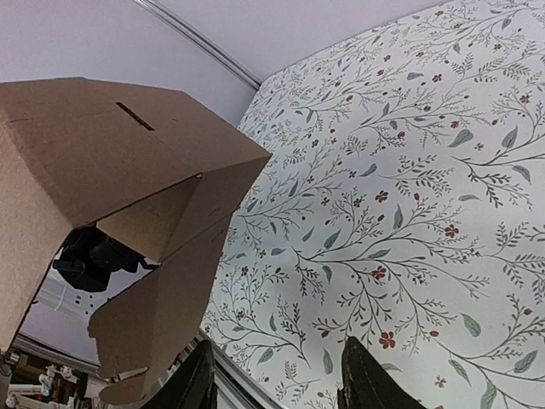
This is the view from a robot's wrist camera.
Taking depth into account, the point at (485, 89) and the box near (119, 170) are 0.39 m apart.
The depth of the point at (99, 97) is 0.13 m.
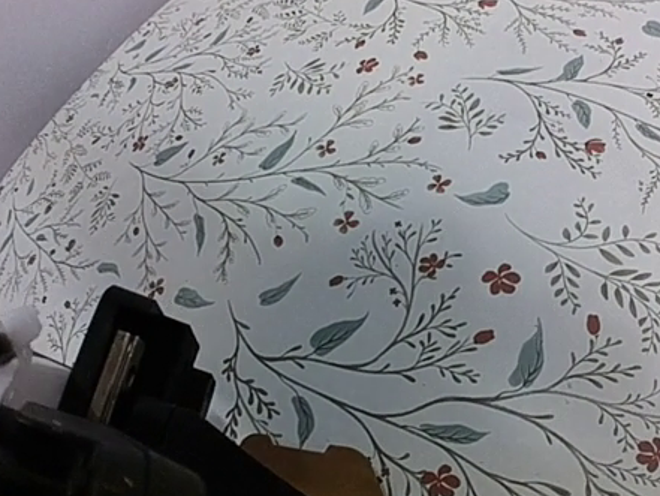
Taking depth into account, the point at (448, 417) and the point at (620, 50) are 0.25 m apart.
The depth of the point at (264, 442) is 0.23 m.
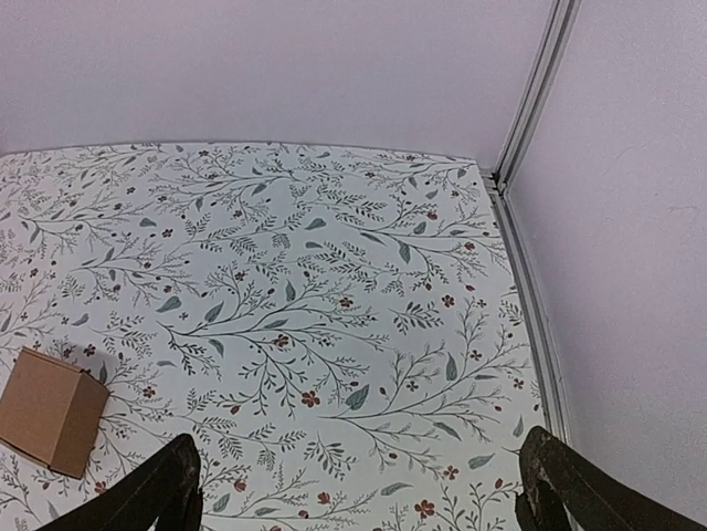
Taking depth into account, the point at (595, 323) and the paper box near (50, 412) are 0.61 m apart.
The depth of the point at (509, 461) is 0.34 m.
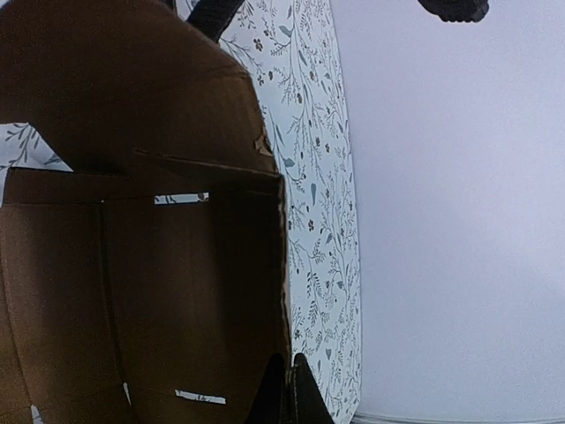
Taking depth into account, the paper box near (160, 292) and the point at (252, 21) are 0.30 m apart.
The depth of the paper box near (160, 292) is 0.15 m.
